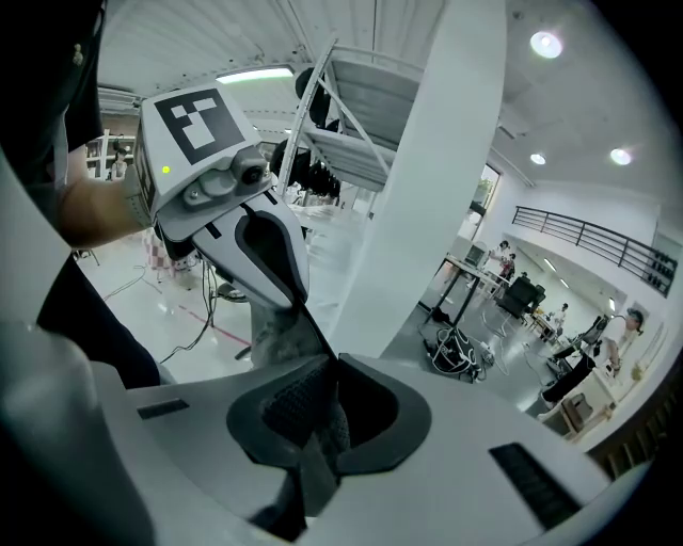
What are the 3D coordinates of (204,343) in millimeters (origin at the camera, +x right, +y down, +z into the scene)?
(-1032, 539, 980)

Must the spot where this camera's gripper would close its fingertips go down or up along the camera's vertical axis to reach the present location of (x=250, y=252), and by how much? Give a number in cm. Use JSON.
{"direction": "up", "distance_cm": 7.0}

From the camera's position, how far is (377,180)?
1.24 metres

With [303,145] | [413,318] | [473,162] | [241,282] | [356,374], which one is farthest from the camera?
[413,318]

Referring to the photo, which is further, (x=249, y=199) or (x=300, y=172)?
(x=300, y=172)

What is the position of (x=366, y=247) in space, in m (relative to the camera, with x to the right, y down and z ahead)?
(0.097, -0.089, 0.539)

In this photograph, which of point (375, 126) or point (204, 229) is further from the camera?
point (375, 126)

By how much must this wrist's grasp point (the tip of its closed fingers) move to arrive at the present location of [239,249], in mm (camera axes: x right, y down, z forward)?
(-66, -72, 2)

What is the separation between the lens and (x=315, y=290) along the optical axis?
104.6cm

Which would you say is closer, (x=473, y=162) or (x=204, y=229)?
(x=204, y=229)

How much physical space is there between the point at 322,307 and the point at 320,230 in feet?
1.47

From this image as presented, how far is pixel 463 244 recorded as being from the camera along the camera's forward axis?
1.63 meters

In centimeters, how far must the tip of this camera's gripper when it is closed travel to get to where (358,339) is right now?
64.7

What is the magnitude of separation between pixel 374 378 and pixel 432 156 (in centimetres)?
56.4

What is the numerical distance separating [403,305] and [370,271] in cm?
19.8

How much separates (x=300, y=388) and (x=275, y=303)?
76 mm

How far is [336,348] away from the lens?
2.433 ft

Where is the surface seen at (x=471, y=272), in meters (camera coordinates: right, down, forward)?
(1.388, -0.019, 1.408)

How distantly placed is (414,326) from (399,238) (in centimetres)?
143.0

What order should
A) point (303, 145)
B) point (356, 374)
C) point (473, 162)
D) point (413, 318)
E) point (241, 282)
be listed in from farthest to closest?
point (413, 318), point (303, 145), point (473, 162), point (241, 282), point (356, 374)

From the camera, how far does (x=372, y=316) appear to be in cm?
63.2

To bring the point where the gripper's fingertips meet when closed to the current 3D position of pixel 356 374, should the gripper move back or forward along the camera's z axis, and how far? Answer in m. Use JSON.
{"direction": "back", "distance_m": 0.026}

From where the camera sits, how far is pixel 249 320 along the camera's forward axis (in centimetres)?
137.3

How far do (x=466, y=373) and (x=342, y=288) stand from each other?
137.1 cm

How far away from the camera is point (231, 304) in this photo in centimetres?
145.3

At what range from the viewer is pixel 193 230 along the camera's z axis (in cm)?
8.4

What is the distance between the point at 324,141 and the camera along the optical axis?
24.57 inches
